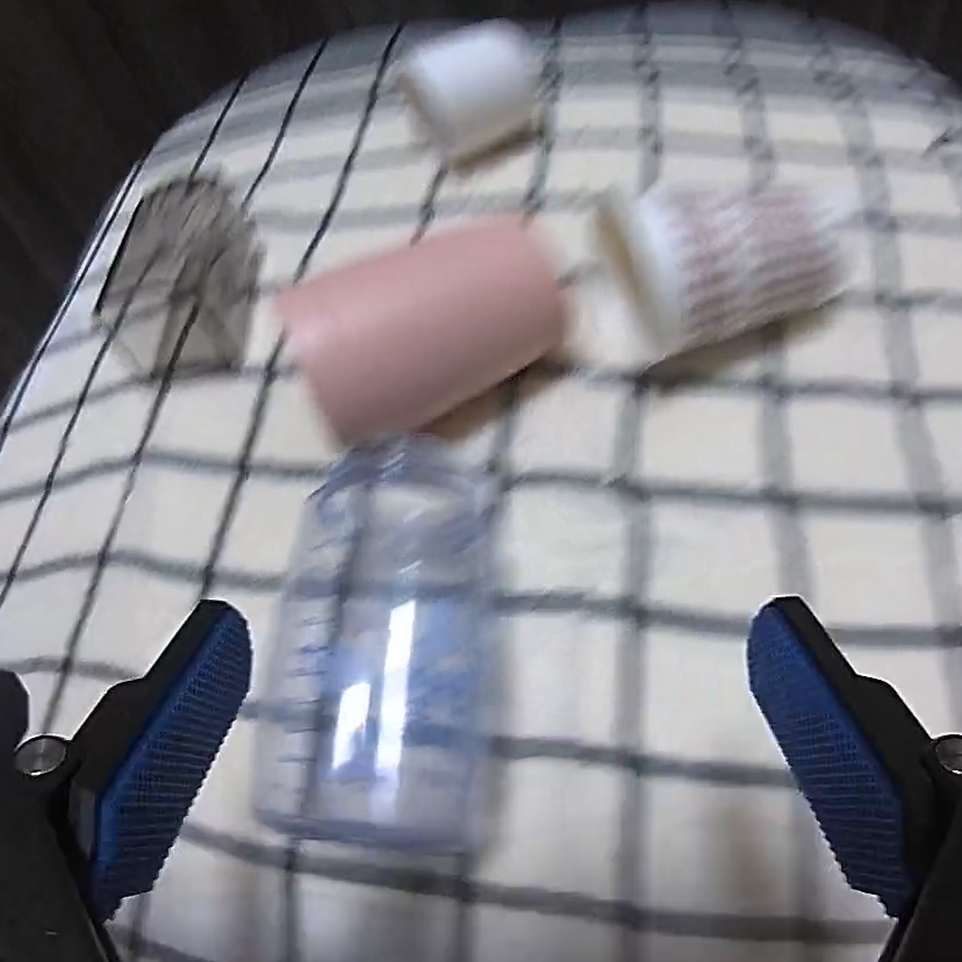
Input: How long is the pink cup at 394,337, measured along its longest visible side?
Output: Probably 0.099 meters.
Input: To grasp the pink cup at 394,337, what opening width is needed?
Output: 0.062 meters wide.
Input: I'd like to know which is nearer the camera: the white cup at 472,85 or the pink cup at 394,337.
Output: Pretty sure it's the pink cup.
